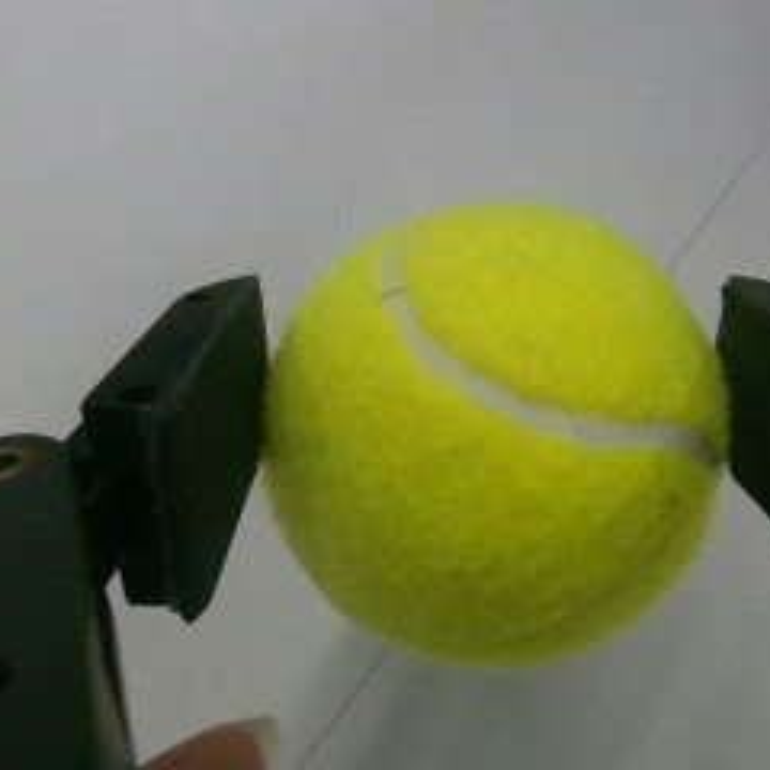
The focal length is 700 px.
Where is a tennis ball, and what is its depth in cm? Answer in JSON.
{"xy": [498, 418], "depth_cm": 6.5}
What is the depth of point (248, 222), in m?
0.219
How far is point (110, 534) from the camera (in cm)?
7.5
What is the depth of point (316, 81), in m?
0.249
